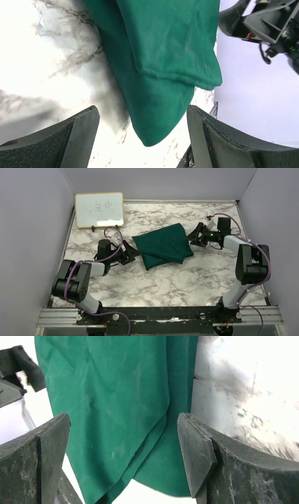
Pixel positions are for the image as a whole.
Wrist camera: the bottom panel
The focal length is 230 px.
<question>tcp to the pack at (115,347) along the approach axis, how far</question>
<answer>around 5.8 centimeters</answer>
